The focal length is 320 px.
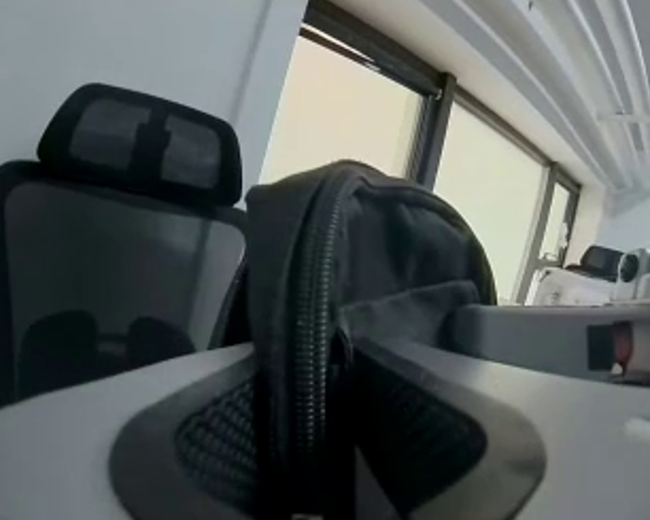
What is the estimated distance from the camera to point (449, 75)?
1.35 metres

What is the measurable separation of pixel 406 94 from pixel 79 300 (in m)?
1.47

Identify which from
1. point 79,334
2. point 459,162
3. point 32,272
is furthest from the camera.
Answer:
point 459,162

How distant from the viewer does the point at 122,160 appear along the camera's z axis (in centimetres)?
49.7

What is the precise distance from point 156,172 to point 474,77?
149.5cm

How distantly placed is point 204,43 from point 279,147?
534 millimetres

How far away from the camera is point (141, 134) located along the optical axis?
1.655 feet

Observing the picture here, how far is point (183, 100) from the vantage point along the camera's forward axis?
60.7cm

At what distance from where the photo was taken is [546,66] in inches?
52.56

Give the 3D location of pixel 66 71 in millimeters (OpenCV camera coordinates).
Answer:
(-520, -350, 455)

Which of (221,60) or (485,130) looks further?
(485,130)

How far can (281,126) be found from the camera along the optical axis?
1.07 m

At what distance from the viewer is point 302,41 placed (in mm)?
984

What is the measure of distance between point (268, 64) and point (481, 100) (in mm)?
1464

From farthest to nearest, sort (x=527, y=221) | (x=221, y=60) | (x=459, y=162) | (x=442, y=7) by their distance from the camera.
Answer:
(x=527, y=221), (x=459, y=162), (x=442, y=7), (x=221, y=60)

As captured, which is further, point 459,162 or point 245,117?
point 459,162

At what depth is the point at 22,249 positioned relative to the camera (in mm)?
426

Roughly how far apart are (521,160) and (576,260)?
5.734 ft

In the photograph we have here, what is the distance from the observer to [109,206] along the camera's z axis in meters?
0.51

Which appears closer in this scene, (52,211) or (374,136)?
(52,211)

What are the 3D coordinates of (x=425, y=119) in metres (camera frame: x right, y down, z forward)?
(0.501, -0.669, 1.420)

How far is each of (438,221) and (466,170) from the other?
6.090 feet

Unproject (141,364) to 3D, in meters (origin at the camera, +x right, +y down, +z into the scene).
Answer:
(-0.339, 0.207, 0.560)
